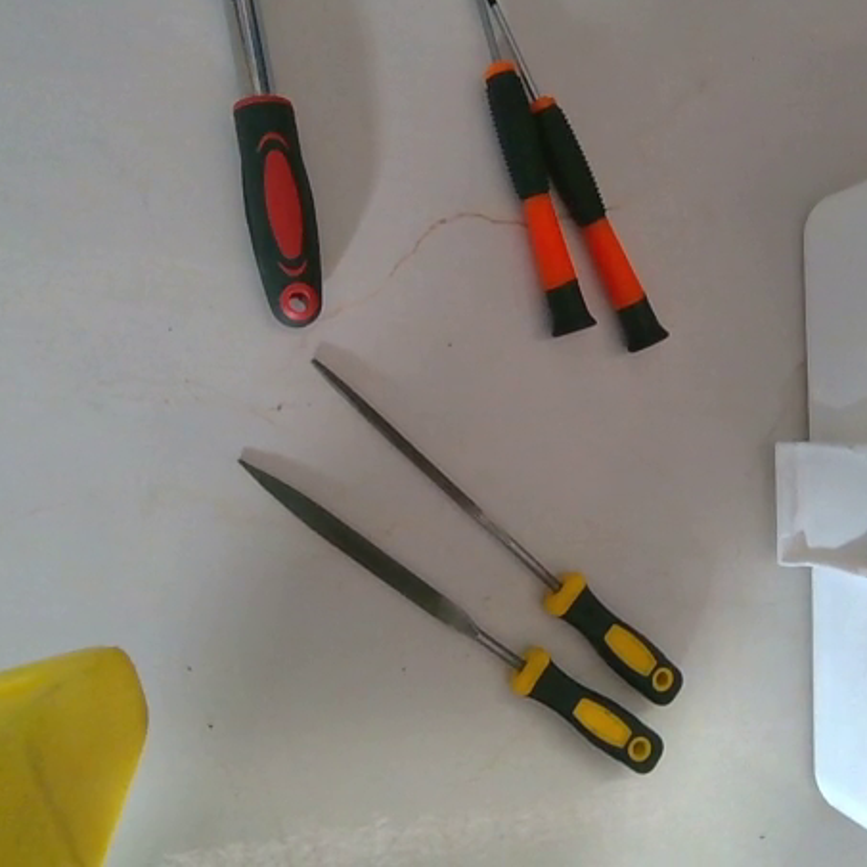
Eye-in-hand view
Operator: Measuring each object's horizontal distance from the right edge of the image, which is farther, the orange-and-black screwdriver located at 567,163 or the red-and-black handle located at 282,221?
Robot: the red-and-black handle
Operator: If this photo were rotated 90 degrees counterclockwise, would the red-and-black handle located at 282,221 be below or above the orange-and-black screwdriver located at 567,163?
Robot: below
